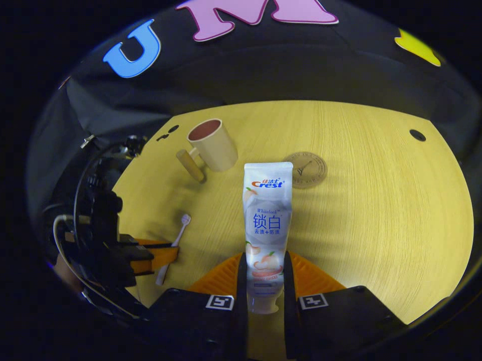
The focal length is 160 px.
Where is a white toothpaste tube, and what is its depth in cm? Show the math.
Position in the image: (268, 176)
Edge pixels: (245, 237), (287, 238)
Apparent span = sqrt((287 - 245)^2 + (238 - 237)^2) = 42 px
Physical span ≈ 3.1 cm
Depth = focal length * physical span / apparent span = 160 * 3.1 / 42 = 11.8 cm
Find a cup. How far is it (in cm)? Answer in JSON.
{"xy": [210, 139], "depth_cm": 27.9}
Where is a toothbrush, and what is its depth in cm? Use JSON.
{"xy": [185, 219], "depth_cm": 27.2}
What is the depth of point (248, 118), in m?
0.46
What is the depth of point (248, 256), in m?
0.12
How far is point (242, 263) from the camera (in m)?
0.12
